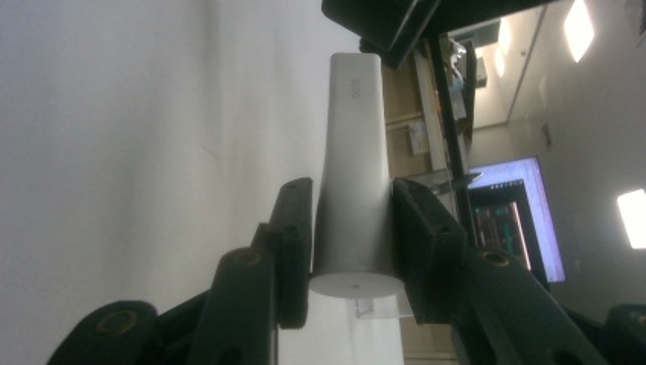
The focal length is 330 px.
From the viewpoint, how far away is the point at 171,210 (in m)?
0.130

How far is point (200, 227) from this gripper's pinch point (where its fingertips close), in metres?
0.070

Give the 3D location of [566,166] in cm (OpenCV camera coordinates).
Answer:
(206.4, -13.6, 278.5)

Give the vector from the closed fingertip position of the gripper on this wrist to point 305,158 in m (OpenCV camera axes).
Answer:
(-0.022, -0.025, 0.150)

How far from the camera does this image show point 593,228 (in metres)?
2.540

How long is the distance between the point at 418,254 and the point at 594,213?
3200 millimetres

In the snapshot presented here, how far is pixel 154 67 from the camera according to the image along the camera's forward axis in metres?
0.134

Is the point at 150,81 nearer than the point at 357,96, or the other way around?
the point at 357,96

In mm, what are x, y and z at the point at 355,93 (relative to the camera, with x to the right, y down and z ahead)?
(10, -27, 101)

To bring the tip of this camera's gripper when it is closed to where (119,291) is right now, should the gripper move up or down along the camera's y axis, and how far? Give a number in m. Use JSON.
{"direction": "down", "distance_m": 0.028}

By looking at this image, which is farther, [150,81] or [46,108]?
[150,81]

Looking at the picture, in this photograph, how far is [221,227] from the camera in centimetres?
15.7

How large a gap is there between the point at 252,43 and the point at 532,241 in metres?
1.544

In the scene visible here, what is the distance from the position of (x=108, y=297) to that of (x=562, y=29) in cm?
352.9

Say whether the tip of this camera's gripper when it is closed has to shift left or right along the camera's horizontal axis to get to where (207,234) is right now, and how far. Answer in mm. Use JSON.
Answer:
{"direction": "left", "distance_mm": 60}

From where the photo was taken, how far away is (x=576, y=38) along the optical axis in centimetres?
254.6

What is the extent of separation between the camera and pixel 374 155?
8.8 cm

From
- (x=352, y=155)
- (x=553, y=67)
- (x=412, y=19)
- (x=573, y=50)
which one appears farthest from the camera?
(x=553, y=67)

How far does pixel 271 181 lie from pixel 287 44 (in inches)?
4.91

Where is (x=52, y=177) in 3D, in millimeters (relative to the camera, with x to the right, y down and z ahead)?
(-76, -2, 93)

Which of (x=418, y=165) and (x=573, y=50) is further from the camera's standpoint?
(x=573, y=50)

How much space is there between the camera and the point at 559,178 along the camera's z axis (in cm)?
286.3

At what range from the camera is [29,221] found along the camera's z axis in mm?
86

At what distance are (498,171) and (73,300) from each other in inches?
128.07

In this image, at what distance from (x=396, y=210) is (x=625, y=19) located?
3030 mm

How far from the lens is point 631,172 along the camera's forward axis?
7.134 ft

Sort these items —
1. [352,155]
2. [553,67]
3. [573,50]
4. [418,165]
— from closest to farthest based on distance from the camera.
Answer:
1. [352,155]
2. [418,165]
3. [573,50]
4. [553,67]
